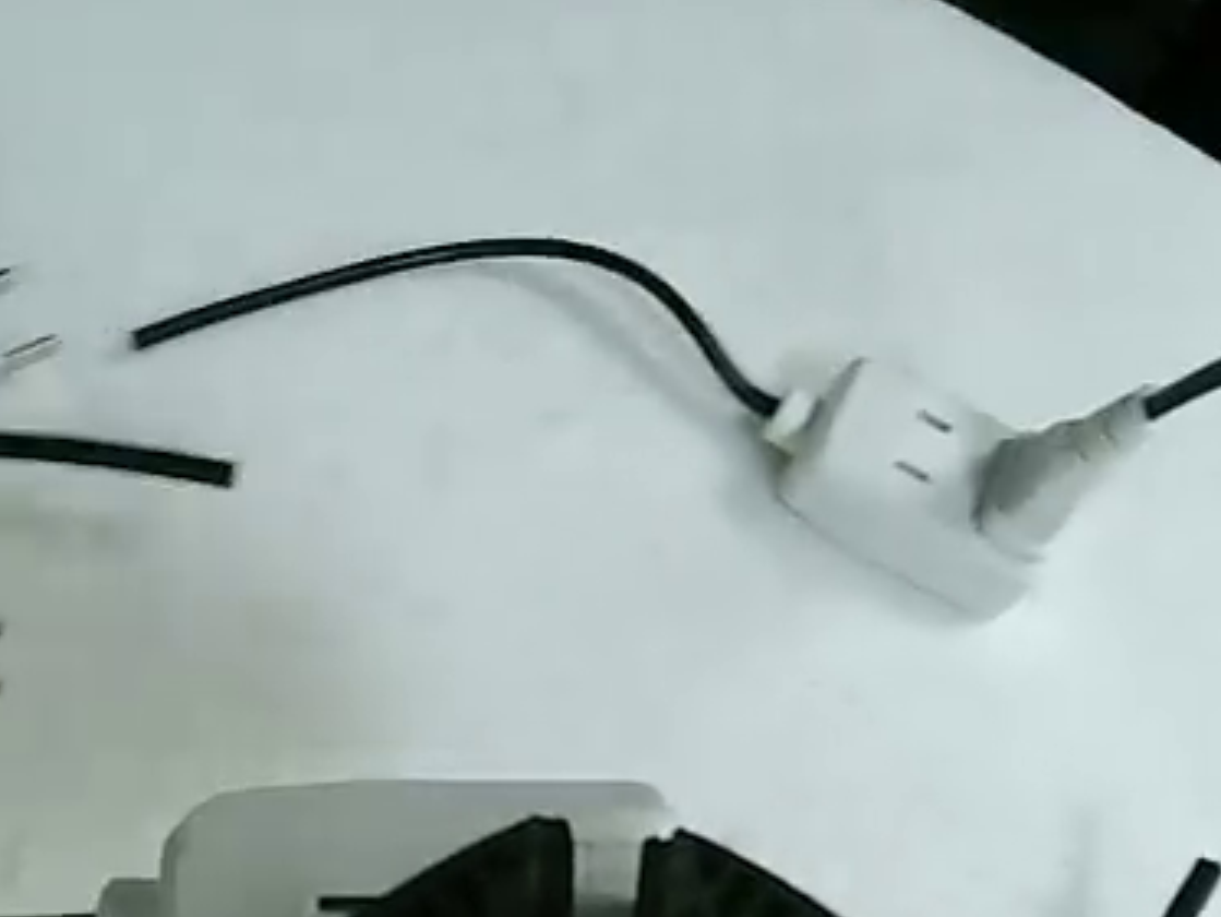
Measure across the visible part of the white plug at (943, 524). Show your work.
Physical size ~ 3.5 cm
Edge pixels: (934, 595), (960, 403)
Size in pixels = sqrt((960 - 934)**2 + (595 - 403)**2) = 194 px
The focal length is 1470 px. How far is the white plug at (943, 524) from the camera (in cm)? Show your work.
Distance = focal length * physical size / size in pixels = 1470 * 3.5 / 194 = 26.5 cm
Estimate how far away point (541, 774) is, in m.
0.247
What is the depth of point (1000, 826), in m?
0.266
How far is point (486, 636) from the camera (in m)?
0.253
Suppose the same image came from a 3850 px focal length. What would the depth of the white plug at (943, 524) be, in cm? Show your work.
Distance = focal length * physical size / size in pixels = 3850 * 3.5 / 194 = 69.5 cm
